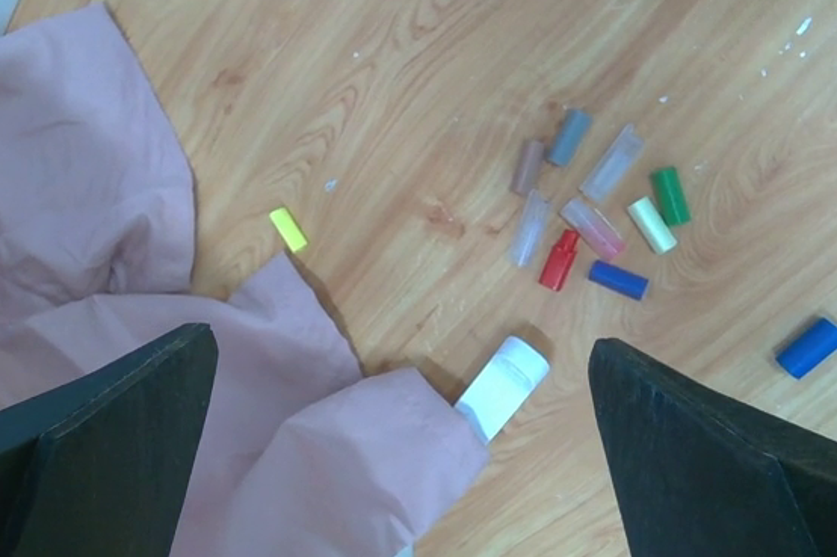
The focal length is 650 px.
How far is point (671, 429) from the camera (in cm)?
10.2
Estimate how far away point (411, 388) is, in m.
0.387
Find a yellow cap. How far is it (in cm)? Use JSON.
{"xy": [280, 216], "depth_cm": 43.4}
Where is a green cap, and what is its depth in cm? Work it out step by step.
Pixel: (671, 203)
Edge pixels: (661, 170), (679, 224)
Span in pixels = √((679 - 661)² + (224 - 170)²) = 57 px
Actual span ≈ 3.0 cm
Depth = focal length × actual span / span in pixels = 650 × 3.0 / 57 = 34.2 cm
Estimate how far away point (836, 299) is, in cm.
32.1
